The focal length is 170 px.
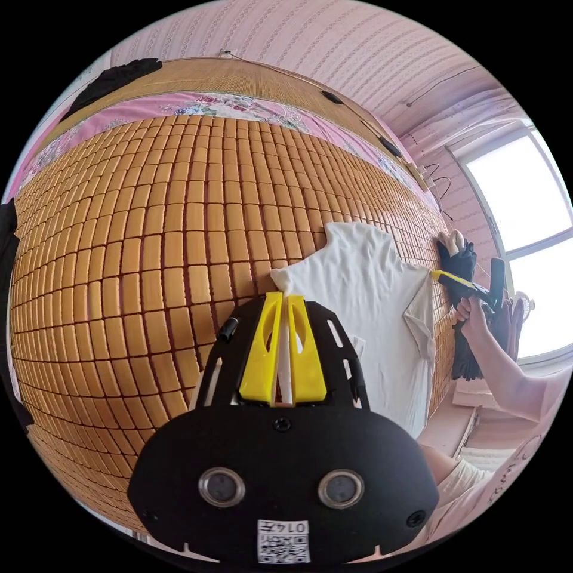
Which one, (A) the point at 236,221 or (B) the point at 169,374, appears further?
(A) the point at 236,221

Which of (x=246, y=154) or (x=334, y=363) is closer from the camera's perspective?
(x=334, y=363)

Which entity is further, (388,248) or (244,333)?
(388,248)

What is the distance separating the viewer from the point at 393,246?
0.34 metres

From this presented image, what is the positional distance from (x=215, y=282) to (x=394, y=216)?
1.611 feet

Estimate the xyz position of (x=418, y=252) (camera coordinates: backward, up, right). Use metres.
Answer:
(-0.433, 0.127, 0.414)

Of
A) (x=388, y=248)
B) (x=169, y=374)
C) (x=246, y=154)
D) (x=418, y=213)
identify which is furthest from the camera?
(x=418, y=213)

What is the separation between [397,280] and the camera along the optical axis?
13.06 inches

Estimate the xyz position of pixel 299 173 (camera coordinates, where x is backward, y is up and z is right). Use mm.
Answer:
(-264, 219, 20)

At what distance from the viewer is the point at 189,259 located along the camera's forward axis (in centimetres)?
16.6

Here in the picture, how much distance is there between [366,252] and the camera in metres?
0.29

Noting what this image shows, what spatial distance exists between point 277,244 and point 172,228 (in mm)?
135

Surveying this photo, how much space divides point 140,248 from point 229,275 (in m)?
0.11

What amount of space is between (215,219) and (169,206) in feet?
0.21

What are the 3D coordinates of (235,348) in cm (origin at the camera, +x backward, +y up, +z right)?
(-7.7, -2.7, -2.6)

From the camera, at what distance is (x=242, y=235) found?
0.654 feet

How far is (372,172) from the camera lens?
0.41 m

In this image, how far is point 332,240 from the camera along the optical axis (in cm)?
25.5

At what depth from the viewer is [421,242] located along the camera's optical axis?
1.538 feet

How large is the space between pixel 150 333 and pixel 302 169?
0.35 m

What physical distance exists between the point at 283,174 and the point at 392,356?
15.72 inches

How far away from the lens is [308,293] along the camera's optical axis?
0.734 ft

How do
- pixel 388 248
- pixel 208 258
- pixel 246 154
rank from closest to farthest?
pixel 208 258
pixel 246 154
pixel 388 248
